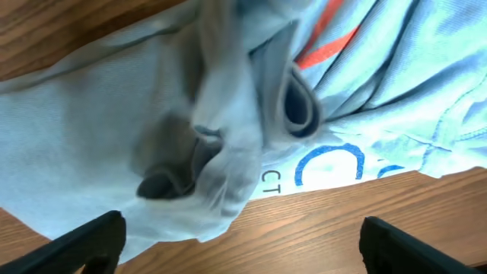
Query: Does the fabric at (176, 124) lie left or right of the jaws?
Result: left
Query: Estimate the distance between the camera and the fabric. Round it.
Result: around 14cm
